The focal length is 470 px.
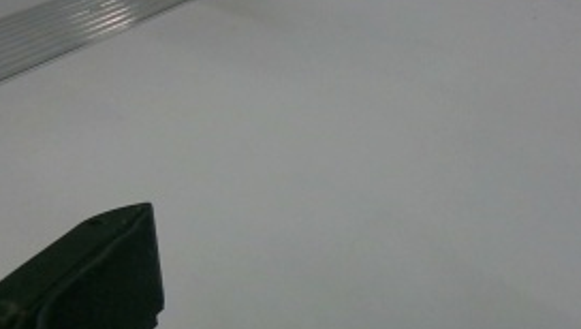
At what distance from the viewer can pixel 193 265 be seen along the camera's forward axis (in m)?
0.186

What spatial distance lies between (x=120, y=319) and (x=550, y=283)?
14.9 centimetres

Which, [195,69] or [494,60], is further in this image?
[195,69]

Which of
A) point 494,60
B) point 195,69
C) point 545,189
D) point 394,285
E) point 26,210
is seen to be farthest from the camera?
point 195,69

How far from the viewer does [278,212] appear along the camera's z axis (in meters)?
0.202

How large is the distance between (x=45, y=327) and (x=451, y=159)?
18.9 centimetres

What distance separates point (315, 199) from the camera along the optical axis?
20.5 cm

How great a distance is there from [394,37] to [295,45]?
66 millimetres

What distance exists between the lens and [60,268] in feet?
0.220

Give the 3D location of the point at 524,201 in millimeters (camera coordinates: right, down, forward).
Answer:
(101, 16, 189)

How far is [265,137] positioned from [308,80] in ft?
0.189

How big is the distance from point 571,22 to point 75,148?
31.7cm

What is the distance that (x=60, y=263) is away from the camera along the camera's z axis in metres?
0.068

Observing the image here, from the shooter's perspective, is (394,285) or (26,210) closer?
(394,285)

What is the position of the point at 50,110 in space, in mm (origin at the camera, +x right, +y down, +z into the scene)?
(-136, -31, 284)

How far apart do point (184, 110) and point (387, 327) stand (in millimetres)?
170

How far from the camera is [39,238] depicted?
208 millimetres

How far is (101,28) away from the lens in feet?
1.169

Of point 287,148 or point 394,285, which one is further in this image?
point 287,148

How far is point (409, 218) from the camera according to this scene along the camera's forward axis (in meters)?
0.190

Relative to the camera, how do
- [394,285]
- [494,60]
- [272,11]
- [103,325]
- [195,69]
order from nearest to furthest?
[103,325] < [394,285] < [494,60] < [195,69] < [272,11]

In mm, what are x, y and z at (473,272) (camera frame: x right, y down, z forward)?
(69, 41, 166)

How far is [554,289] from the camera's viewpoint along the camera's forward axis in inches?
6.16
